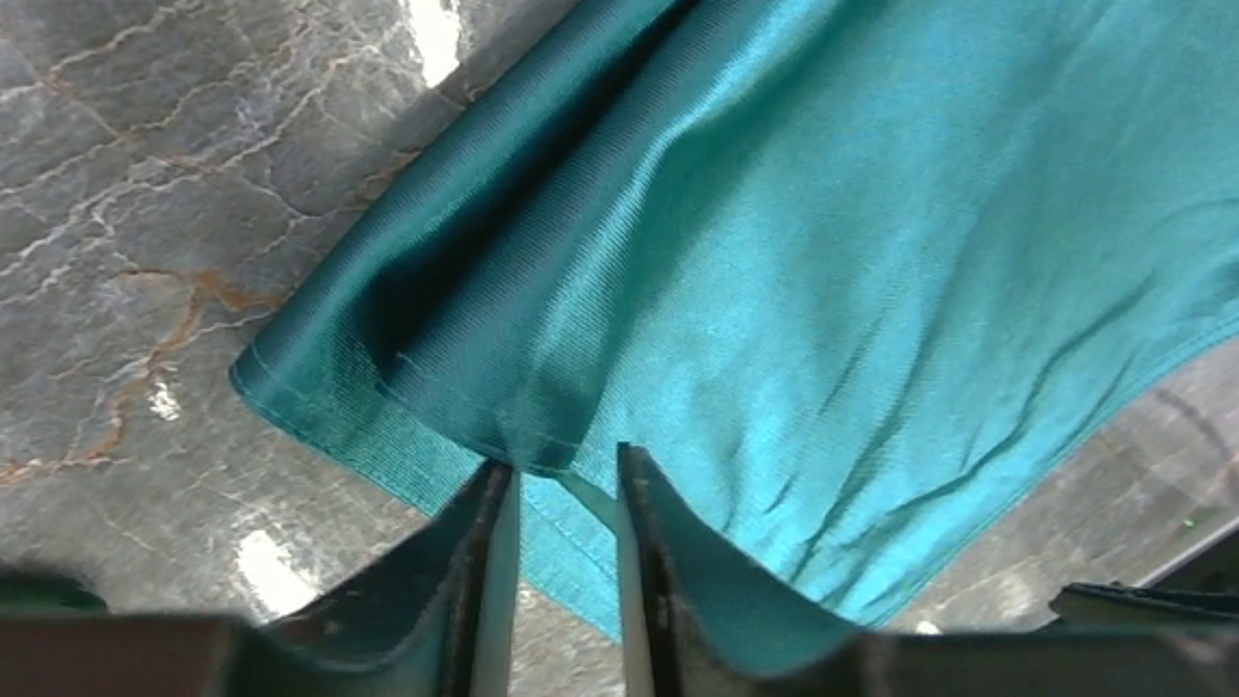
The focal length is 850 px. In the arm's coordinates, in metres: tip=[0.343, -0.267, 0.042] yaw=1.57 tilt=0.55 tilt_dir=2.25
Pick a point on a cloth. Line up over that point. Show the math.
Cloth: pixel (869, 189)
Where the gripper would land: (523, 408)
Error right in the picture ≈ 0.091 m
Error up in the picture ≈ 0.026 m
Picture right, in the arm's axes = (cos(yaw), sin(yaw)) = (cos(1.57), sin(1.57)) = (0.001, 1.000)
Picture up, in the arm's axes = (-sin(yaw), cos(yaw)) = (-1.000, 0.001)
Move = error right * picture right + error up * picture up = 0.091 * (0.001, 1.000) + 0.026 * (-1.000, 0.001) = (-0.026, 0.091) m
New position = tip + move = (0.343, -0.267) + (-0.026, 0.091) = (0.317, -0.176) m
Length of the move = sqrt((-0.026)^2 + 0.091^2) = 0.095 m
Lined up already (within 0.02 m)? 0.095 >= 0.02, so no
